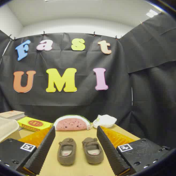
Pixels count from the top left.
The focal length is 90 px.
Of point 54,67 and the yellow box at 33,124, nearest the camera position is the yellow box at 33,124.
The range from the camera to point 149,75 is 766 mm.
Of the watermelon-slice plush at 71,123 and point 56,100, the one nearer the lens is the watermelon-slice plush at 71,123.
